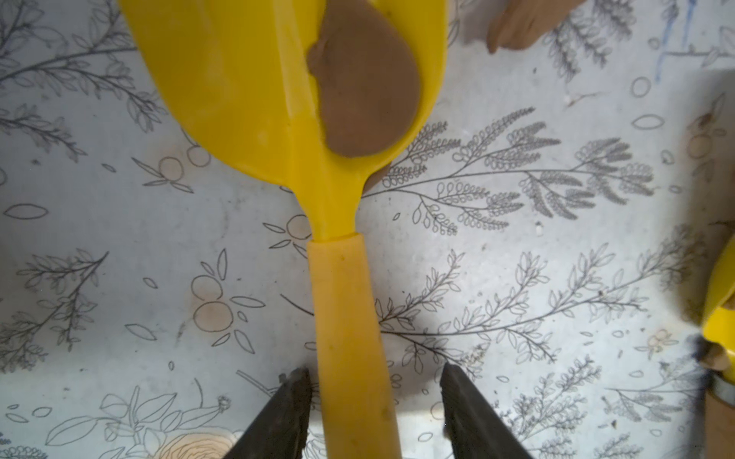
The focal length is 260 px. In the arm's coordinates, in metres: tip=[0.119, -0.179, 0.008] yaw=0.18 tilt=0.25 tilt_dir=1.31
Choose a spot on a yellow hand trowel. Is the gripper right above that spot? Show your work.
Yellow hand trowel: pixel (266, 128)
Spot straight below the gripper: (372, 376)
Offset right in the picture ~ -0.028 m
Offset up in the picture ~ 0.080 m
Picture right, in the arm's axes = (cos(yaw), sin(yaw)) = (cos(0.18), sin(0.18)) = (0.984, 0.179)
Picture up, in the arm's axes = (-sin(yaw), cos(yaw)) = (-0.179, 0.984)
Move = offset right * picture right + offset up * picture up = -0.028 * (0.984, 0.179) + 0.080 * (-0.179, 0.984) = (-0.042, 0.074) m
New position = tip + move = (0.119, -0.179) + (-0.042, 0.074) = (0.077, -0.105) m
Distance to move = sqrt((-0.042)**2 + 0.074**2) = 0.085 m
Lined up (within 0.02 m)? 0.085 >= 0.02, so no
